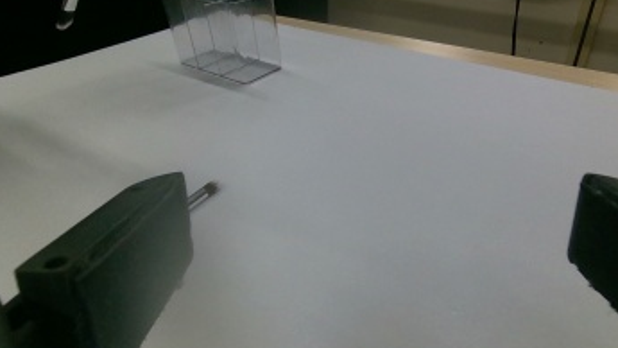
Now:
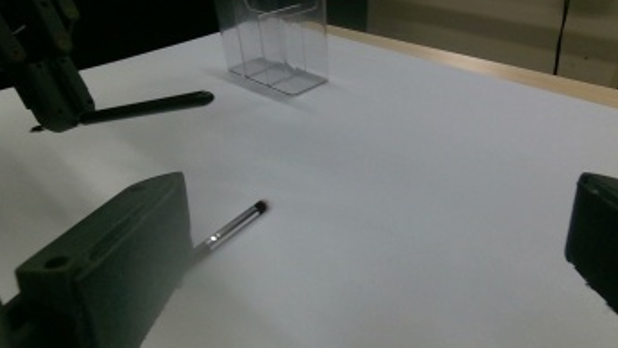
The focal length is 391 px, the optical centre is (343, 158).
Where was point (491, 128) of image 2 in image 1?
[439, 104]
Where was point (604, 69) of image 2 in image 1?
[558, 51]
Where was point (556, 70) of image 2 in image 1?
[514, 52]
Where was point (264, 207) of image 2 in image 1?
[213, 189]
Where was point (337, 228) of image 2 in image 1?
[288, 204]
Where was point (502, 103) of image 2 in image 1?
[450, 80]
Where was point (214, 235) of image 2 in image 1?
hidden
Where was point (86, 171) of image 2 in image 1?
[32, 168]
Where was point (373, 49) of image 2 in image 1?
[327, 37]
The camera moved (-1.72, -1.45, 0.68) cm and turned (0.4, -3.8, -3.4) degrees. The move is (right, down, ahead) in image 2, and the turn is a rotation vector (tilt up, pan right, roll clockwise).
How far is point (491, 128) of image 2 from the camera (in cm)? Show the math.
Match in image 1: (439, 104)
Lens distortion: small
Without the rotation = (439, 104) rotated by (-0.4, 3.8, 3.4) degrees = (470, 112)
Disparity in x = 470 - 491 = -21 px
Pixels from centre = 470 - 343 = 127 px
Depth = (focal length × move right - pixels from centre × move ahead) / disparity = (391 × (-1.72) - 127 × 0.68) / (-21) = (-672.52 - 86.36) / (-21) = -758.88 / (-21) = 36.1 cm
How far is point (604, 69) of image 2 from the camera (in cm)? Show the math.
Match in image 1: (558, 51)
Lens distortion: small
Without the rotation = (558, 51) rotated by (-0.4, 3.8, 3.4) degrees = (599, 64)
Disparity in x = 599 - 604 = -5 px, too small to triangulate
Depth ≈ 131.8 cm
